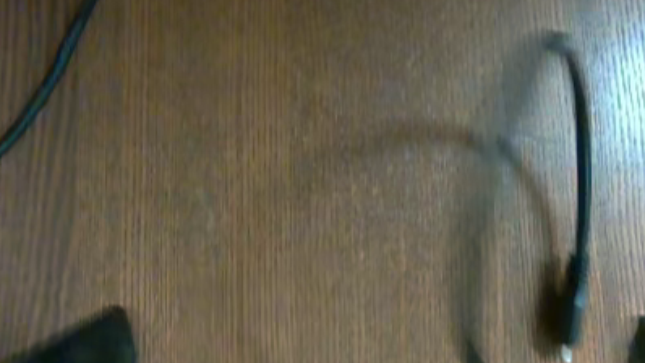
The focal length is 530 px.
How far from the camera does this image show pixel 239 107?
0.252m

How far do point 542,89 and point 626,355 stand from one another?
12.4cm

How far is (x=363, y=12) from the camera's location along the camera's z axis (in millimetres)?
246

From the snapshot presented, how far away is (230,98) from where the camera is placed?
25.3cm

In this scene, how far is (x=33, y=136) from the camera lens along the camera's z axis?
266 mm

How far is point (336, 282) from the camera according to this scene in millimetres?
241

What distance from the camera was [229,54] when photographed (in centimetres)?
25.4

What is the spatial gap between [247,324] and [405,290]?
0.239 feet

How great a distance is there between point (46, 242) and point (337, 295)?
13.8 centimetres

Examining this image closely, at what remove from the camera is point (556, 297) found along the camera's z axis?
0.226 metres

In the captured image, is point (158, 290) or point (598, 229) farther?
point (158, 290)

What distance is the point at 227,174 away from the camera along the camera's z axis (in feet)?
0.824

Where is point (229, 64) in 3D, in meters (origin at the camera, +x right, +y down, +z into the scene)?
(-0.043, -0.056, 0.254)

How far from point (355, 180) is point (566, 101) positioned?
104 millimetres

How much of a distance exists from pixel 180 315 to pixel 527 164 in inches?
6.76

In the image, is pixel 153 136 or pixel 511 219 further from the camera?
pixel 153 136

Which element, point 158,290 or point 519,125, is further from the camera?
point 158,290

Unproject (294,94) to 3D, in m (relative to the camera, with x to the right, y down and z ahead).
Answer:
(-0.013, -0.041, 0.249)

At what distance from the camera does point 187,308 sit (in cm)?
25.1

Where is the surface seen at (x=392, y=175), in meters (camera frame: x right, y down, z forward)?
(0.033, -0.003, 0.240)
